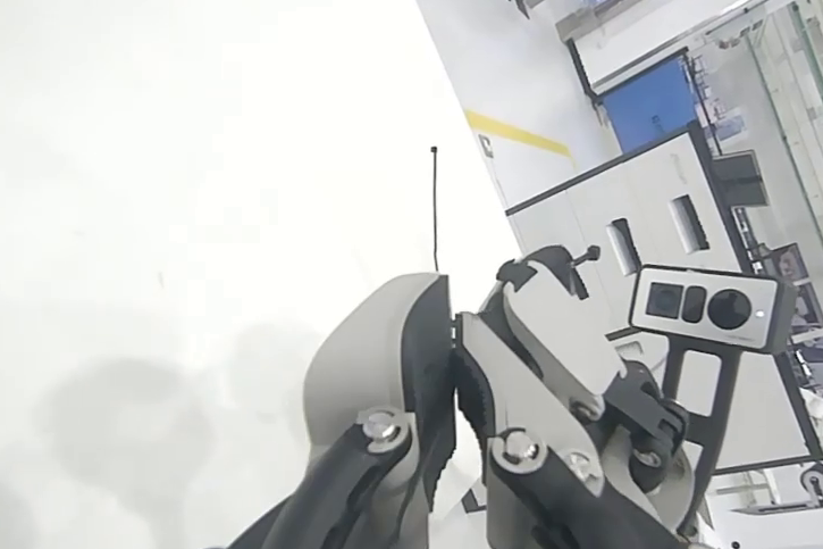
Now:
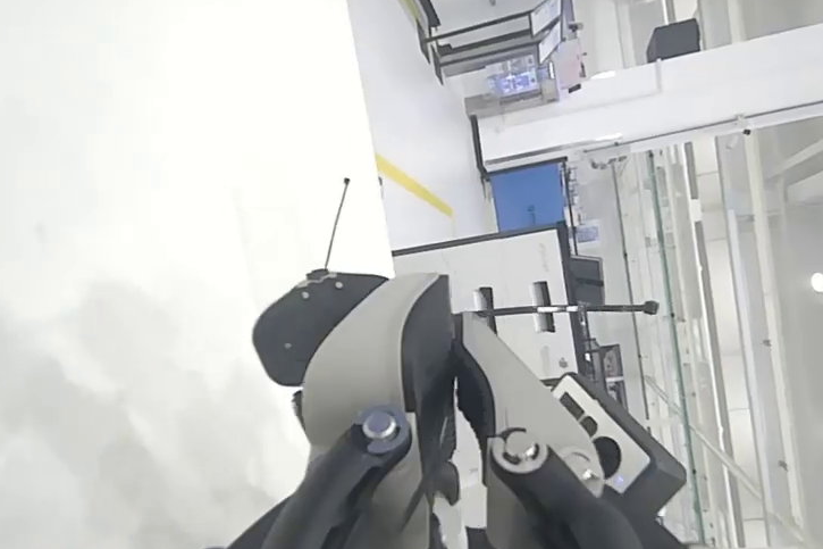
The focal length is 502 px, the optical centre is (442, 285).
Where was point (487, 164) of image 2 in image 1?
[595, 86]
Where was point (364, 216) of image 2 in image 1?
[464, 182]
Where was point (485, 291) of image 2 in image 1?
[619, 224]
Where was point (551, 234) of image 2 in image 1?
[682, 140]
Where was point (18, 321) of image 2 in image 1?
[166, 366]
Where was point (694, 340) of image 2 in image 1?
out of view
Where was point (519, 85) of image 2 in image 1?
out of view
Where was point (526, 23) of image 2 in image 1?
out of view
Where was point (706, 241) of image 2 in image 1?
out of view
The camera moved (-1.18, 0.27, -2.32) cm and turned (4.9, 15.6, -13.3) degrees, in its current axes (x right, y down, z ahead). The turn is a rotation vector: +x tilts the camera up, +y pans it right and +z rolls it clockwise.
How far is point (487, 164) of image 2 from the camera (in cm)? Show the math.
Match in image 1: (595, 86)
Lens distortion: small
With the camera's turn undone = (595, 86) rotated by (-4.9, -15.6, 13.3) degrees = (486, 165)
Parallax in x = 486 − 487 = -1 px, too small to triangulate
Depth by eye ≈ 325.0 cm
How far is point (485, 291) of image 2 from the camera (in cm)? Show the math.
Match in image 1: (619, 224)
Lens distortion: small
With the camera's turn undone = (619, 224) rotated by (-4.9, -15.6, 13.3) degrees = (480, 294)
Parallax in x = 480 − 485 = -5 px, too small to triangulate
Depth by eye ≈ 99.8 cm
